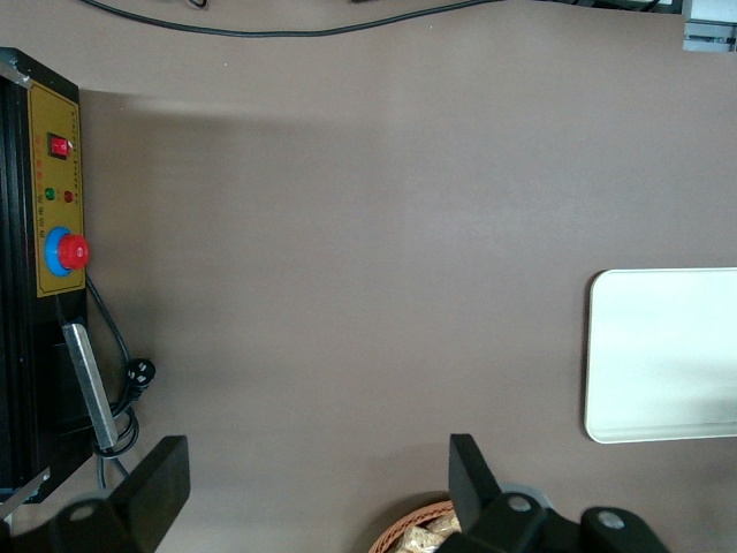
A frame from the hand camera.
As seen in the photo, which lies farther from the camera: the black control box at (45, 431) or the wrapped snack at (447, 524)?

The wrapped snack

